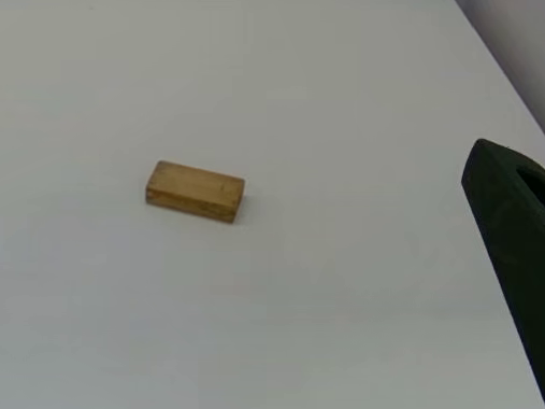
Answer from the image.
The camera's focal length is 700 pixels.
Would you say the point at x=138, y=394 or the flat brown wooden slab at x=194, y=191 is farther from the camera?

The flat brown wooden slab at x=194, y=191.

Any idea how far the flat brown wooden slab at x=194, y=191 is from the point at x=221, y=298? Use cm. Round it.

Approximately 8 cm.

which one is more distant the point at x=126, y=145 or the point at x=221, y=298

The point at x=126, y=145.

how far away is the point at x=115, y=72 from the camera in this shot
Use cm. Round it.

Approximately 55 cm.

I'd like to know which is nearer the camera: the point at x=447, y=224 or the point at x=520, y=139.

The point at x=447, y=224.

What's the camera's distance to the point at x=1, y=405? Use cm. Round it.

Approximately 31 cm.

